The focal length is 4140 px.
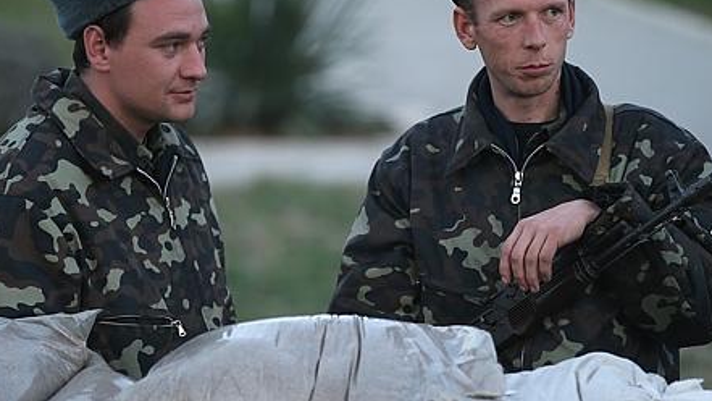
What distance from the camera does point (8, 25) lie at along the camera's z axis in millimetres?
28851

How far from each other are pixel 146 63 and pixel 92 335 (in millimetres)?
577

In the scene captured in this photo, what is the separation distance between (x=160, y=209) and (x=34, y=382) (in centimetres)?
155

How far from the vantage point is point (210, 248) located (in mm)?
8899

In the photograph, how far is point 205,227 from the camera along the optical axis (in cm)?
892

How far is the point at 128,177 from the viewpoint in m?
8.55

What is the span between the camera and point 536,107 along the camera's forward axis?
8515 mm

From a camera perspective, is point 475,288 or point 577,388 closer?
point 577,388

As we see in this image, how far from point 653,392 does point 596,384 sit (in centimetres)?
12

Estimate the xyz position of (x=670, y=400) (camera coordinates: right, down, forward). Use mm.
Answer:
(536, 340, 7049)

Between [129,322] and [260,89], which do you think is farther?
[260,89]

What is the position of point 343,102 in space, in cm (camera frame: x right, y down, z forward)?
(-8, -64, 2714)

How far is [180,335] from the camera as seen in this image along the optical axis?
8392 mm

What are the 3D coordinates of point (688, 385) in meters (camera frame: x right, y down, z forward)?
(0.58, 0.32, 7.19)

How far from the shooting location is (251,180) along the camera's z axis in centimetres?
2350

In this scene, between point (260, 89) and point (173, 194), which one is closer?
point (173, 194)

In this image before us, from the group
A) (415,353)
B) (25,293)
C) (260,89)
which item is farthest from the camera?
(260,89)

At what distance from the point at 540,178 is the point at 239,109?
18617 mm

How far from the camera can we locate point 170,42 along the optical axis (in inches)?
332

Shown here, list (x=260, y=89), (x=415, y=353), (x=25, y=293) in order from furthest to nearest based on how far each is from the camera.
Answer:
(x=260, y=89), (x=25, y=293), (x=415, y=353)

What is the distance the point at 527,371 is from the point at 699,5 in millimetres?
30008

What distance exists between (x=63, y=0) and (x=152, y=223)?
0.50m

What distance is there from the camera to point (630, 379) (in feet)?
23.0
